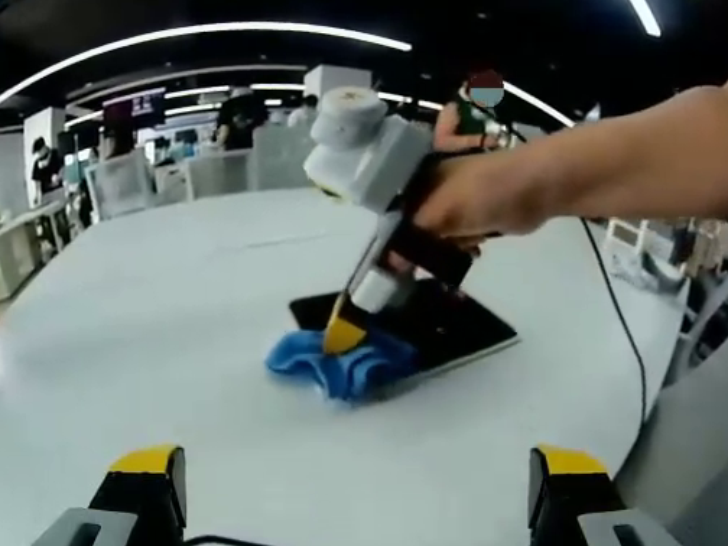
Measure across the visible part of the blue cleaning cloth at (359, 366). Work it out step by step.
Real size ≈ 12.8 cm
Edges: (266, 364), (415, 368)
Size in pixels = √((415 - 266)² + (368 - 364)²) = 149 px
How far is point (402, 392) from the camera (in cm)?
24.9
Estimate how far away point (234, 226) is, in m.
0.65
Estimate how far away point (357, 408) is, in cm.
23.4
